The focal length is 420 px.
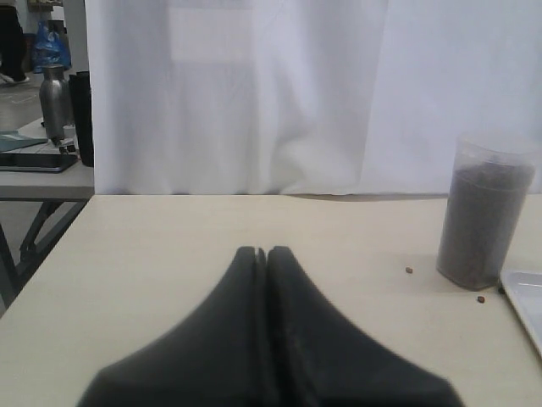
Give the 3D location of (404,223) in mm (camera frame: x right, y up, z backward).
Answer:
(215, -62, -667)

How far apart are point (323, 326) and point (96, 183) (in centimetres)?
74.7

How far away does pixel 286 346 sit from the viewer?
0.067 meters

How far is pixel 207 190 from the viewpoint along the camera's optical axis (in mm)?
756

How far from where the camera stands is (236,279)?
9.3 cm

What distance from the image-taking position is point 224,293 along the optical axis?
0.086 m

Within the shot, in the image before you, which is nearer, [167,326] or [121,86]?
[167,326]

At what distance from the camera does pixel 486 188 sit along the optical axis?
1.479 ft

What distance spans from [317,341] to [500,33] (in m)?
0.734

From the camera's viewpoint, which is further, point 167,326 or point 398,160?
point 398,160

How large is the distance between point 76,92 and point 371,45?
0.607m

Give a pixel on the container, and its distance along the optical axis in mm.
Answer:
(484, 225), 468 mm

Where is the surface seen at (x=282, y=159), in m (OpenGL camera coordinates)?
(0.022, 0.043, -0.728)

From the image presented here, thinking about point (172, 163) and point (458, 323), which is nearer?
point (458, 323)

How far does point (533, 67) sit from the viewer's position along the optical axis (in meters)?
0.684

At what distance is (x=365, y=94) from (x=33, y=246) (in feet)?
3.066

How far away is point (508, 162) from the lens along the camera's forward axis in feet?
1.417

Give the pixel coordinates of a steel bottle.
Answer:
(52, 102)

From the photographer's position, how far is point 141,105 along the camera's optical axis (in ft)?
2.242
